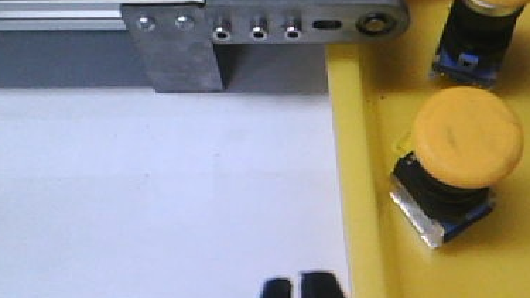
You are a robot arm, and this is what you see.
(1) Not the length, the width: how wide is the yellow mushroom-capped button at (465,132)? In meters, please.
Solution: The true width of the yellow mushroom-capped button at (465,132) is 0.036 meters.
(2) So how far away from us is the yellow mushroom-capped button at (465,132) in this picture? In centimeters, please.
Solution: Looking through the camera, the yellow mushroom-capped button at (465,132) is about 23.7 centimeters away.
